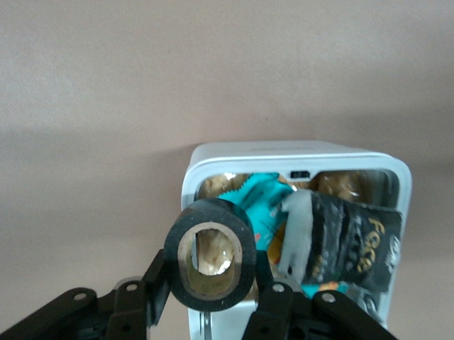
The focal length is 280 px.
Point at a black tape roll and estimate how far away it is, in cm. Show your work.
Pixel: (206, 293)
Opposite edges: (164, 255), (255, 255)
Size in the image = 255 − 164 = 91 px
Physical size ≈ 4.6 cm
Depth = focal length × physical size ÷ size in the image = 280 × 4.6 ÷ 91 = 14.2 cm
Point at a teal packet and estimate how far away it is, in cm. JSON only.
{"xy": [262, 193], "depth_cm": 18.5}
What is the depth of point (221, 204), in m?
0.147
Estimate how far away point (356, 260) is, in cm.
16.5
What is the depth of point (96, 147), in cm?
26.8
